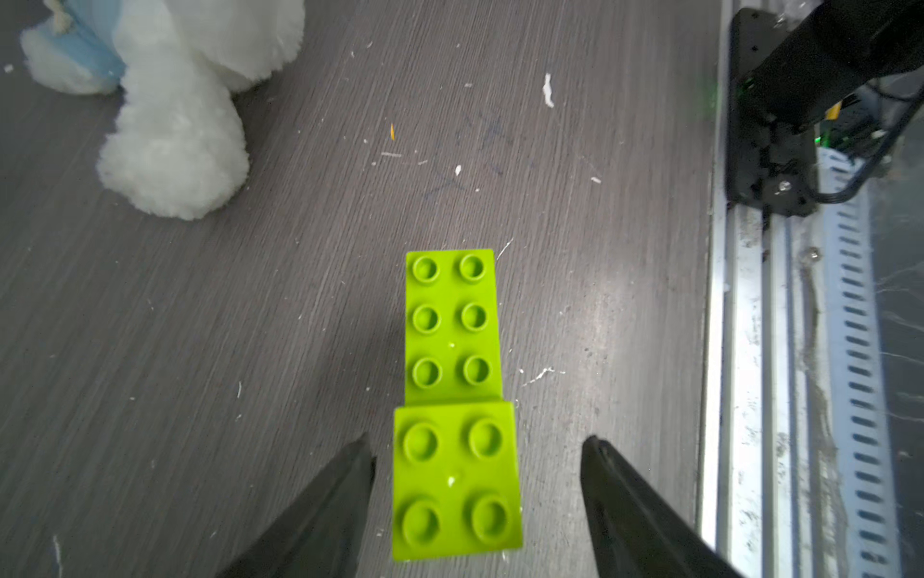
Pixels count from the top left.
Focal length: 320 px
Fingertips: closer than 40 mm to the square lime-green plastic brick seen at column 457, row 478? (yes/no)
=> Yes.
